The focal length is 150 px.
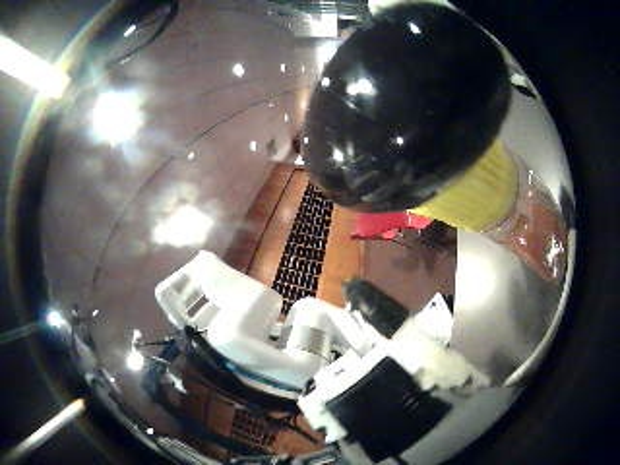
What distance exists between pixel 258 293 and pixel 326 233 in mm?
3168

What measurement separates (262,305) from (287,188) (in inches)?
156.13

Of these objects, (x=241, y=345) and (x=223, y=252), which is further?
(x=223, y=252)

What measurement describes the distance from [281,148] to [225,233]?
327.7 centimetres

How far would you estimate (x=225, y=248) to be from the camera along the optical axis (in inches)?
115.22

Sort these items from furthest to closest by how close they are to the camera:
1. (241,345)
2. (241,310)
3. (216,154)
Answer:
(216,154)
(241,310)
(241,345)

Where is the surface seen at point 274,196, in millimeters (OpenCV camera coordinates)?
(-886, -867, 3774)

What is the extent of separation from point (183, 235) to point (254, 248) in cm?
147.6

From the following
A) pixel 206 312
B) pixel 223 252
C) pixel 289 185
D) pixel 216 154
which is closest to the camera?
pixel 206 312

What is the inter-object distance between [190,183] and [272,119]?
2.931 meters

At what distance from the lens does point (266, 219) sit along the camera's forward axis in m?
3.411

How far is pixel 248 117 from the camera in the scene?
2547 millimetres

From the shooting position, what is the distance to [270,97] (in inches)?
115.81

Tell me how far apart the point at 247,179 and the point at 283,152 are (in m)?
2.118

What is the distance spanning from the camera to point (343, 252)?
311.7 cm

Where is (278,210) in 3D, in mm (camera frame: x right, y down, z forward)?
(-737, -476, 3586)

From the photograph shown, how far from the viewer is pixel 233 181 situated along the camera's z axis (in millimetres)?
2744

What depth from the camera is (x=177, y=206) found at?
64.86 inches

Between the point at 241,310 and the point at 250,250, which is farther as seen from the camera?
the point at 250,250

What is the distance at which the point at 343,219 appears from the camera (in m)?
3.548

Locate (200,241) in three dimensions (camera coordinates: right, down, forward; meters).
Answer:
(-1.883, 0.210, 2.211)

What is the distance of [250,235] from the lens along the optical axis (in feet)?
10.441
